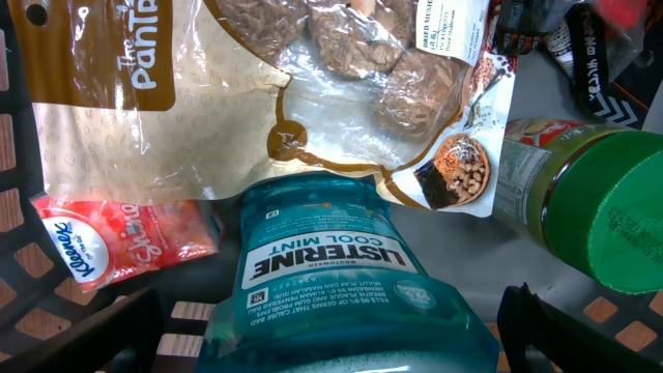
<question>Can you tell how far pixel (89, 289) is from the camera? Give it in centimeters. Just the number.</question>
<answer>16.7</answer>
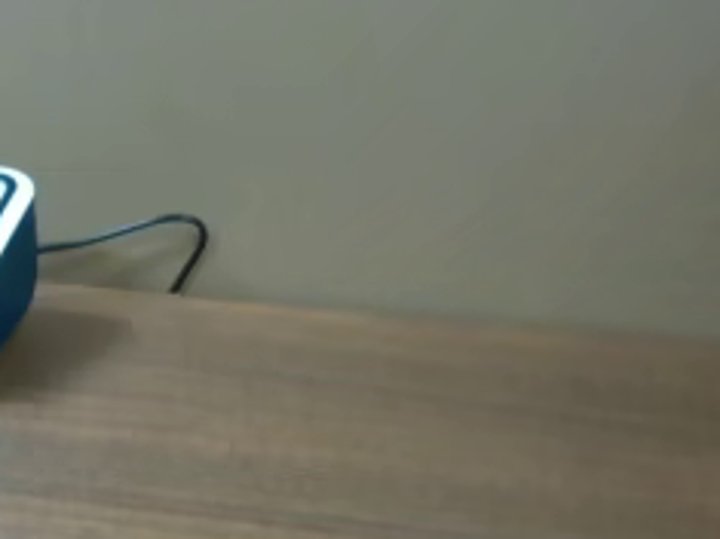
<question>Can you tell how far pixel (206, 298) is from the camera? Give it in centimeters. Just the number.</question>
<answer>64.4</answer>
